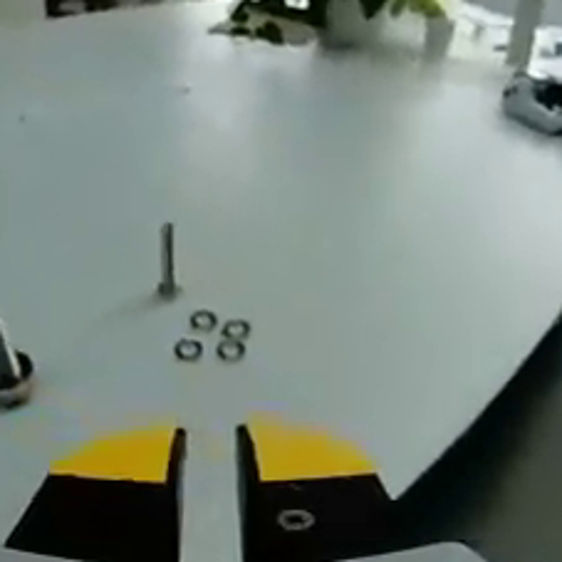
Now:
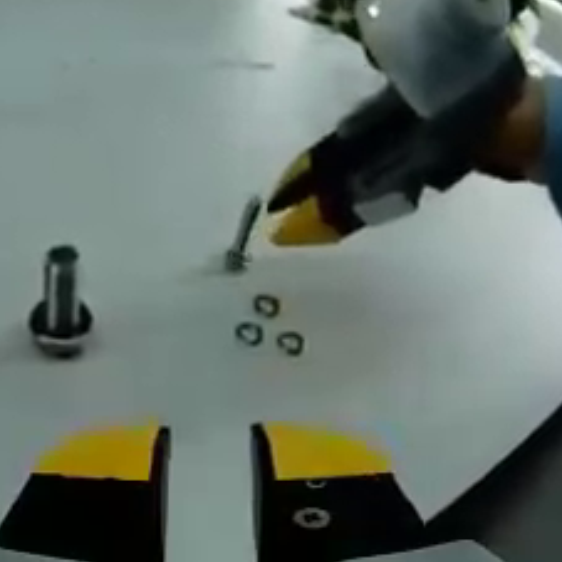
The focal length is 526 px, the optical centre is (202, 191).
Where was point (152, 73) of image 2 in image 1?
[74, 122]
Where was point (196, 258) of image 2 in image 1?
[130, 290]
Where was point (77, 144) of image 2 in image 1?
[9, 207]
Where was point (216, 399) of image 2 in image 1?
[162, 418]
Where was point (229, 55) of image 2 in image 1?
[149, 88]
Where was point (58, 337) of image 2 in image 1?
[4, 389]
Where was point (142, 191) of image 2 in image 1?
[73, 238]
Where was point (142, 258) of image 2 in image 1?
[78, 300]
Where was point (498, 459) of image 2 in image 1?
[469, 419]
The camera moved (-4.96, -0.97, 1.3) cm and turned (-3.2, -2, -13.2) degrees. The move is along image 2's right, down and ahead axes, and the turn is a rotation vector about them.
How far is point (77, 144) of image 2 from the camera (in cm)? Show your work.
Same point in image 1: (9, 207)
Lens distortion: too large to triangulate
Depth ~ 47.1 cm
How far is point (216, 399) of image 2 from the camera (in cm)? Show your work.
Same point in image 1: (162, 418)
Lens distortion: too large to triangulate
Depth ~ 28.3 cm
